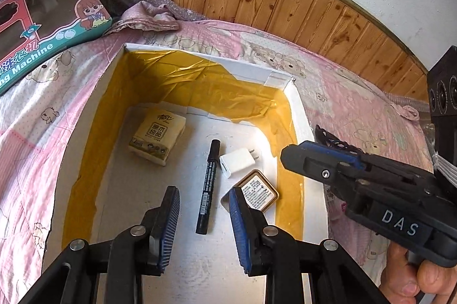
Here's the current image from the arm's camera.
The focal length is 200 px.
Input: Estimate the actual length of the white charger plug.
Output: about 4.7 cm
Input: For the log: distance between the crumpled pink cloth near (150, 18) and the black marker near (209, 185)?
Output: about 37.7 cm
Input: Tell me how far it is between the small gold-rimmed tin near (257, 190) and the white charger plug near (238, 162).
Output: about 5.9 cm
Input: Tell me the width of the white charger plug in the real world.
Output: about 3.0 cm
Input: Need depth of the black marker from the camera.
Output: about 26.0 cm
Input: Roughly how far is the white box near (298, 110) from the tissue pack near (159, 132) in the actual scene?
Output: about 18.1 cm
